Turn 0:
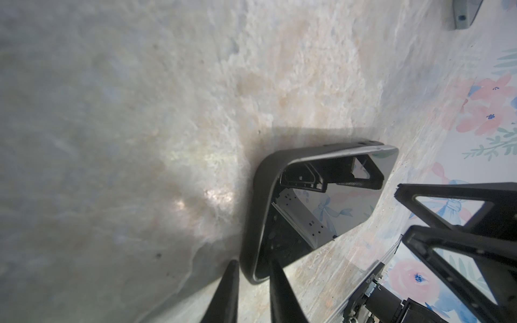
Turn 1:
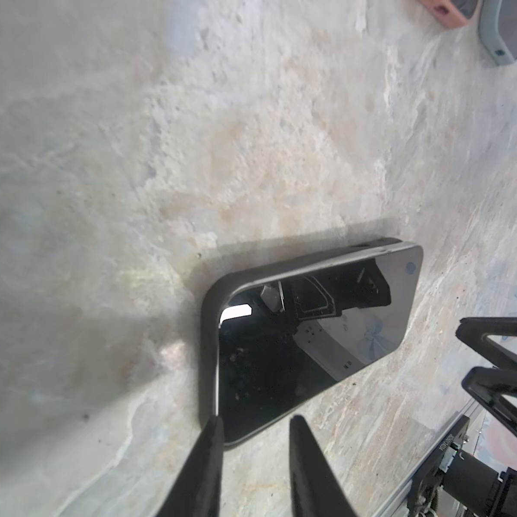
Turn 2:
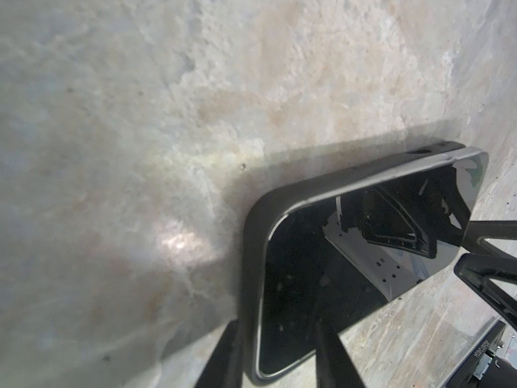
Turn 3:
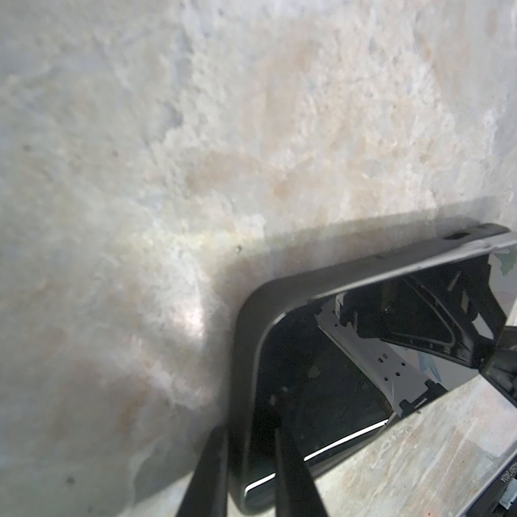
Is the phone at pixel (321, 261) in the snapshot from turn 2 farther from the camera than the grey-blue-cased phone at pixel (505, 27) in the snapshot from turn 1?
No.
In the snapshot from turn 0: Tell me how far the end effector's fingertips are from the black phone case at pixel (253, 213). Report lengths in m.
0.03 metres.
